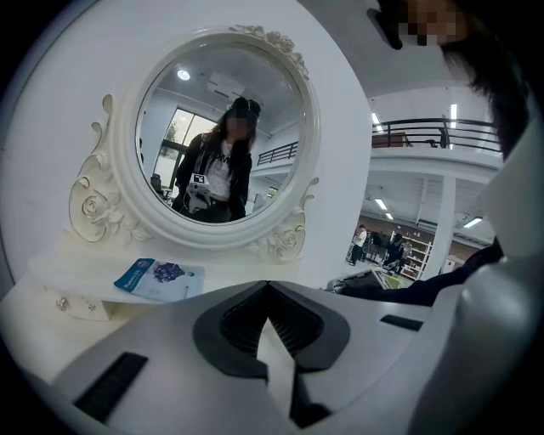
The estimated depth of pixel column 335, row 226 from the camera is 23.3 inches.
Of pixel column 336, row 219 and pixel column 359, row 260, the one in front from the camera's view is pixel column 336, row 219.
The distance between the lens and pixel column 331, row 223 is 22.1 inches.
Checking pixel column 297, row 160 against pixel column 337, row 314, the farther from the camera turns out to be pixel column 297, row 160.
Pixel column 221, row 306 appears at a camera distance of 2.4 inches.
Pixel column 331, row 223 and pixel column 336, row 219 are 1.5 inches apart.
